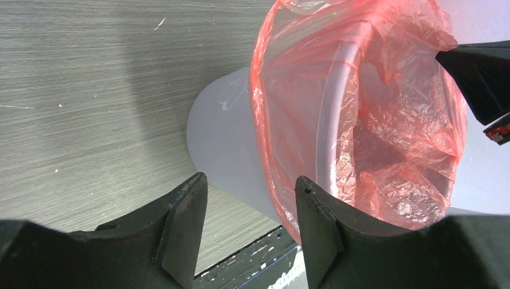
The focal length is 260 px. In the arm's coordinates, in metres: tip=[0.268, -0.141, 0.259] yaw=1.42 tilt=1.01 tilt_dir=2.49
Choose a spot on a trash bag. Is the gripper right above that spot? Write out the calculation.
Trash bag: pixel (390, 108)
Spot straight below the gripper: (140, 154)
Error right in the image ≈ 0.210 m
Error up in the image ≈ 0.055 m
Image right, in the arm's axes = (cos(yaw), sin(yaw)) = (cos(1.42), sin(1.42)) = (0.150, 0.989)
Image up, in the arm's axes = (-sin(yaw), cos(yaw)) = (-0.989, 0.150)
Move = error right × image right + error up × image up = 0.210 × (0.150, 0.989) + 0.055 × (-0.989, 0.150) = (-0.023, 0.216) m
New position = tip + move = (0.268, -0.141) + (-0.023, 0.216) = (0.245, 0.075) m
Distance to move = √((-0.023)² + 0.216²) = 0.217 m
Lined up (within 0.02 m)? 0.217 ≥ 0.02, so no
